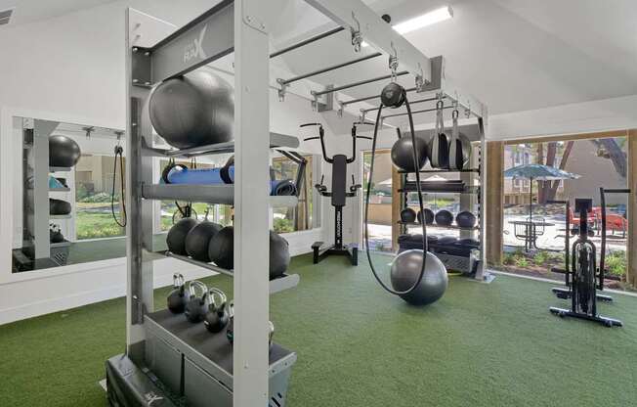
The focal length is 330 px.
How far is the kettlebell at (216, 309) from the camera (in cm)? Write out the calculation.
Opposite edges: (217, 288), (212, 332)
Actual size ~ 22.3 cm
Size in the image = sqrt((217 - 212)**2 + (332 - 288)**2) = 44 px
Distance from the camera = focal length * actual size / size in the image = 330 * 22.3 / 44 = 167.2 cm
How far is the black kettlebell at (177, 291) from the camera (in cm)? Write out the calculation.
Opposite edges: (176, 273), (176, 313)
Actual size ~ 23.0 cm
Size in the image = 313 - 273 = 40 px
Distance from the camera = focal length * actual size / size in the image = 330 * 23.0 / 40 = 189.8 cm
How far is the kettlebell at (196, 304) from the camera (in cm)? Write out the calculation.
Opposite edges: (197, 280), (195, 323)
Actual size ~ 22.8 cm
Size in the image = sqrt((197 - 195)**2 + (323 - 280)**2) = 43 px
Distance from the camera = focal length * actual size / size in the image = 330 * 22.8 / 43 = 175.0 cm
